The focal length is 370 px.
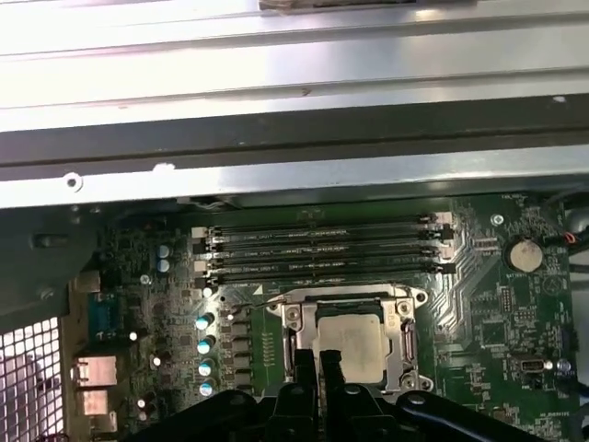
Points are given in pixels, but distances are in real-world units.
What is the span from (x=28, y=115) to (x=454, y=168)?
30.1cm

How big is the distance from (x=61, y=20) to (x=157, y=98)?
92 millimetres

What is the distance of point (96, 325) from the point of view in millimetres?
226

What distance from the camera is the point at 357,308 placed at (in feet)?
0.750

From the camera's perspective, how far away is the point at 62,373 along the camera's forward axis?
0.200 metres

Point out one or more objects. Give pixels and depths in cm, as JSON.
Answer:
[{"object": "cpu cover", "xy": [405, 343], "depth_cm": 22.6}, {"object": "green circuit board", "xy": [488, 312], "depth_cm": 23.1}]

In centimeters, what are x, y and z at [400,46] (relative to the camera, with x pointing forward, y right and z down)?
(26.2, 7.9, -12.9)

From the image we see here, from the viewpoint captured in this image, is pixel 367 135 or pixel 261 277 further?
pixel 261 277

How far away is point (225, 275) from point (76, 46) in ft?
0.663

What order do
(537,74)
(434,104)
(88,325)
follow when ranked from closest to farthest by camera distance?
(434,104)
(88,325)
(537,74)

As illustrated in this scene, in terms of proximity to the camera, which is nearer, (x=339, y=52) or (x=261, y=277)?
(x=261, y=277)

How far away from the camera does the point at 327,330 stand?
225 millimetres

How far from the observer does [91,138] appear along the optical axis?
8.7 cm

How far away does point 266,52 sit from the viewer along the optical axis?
26.4 centimetres

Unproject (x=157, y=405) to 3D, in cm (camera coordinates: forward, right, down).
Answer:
(23.1, -8.6, 11.5)

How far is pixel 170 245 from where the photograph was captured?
23.7 centimetres

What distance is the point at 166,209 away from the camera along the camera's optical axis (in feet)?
0.736

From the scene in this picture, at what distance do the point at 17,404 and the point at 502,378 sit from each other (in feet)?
0.884
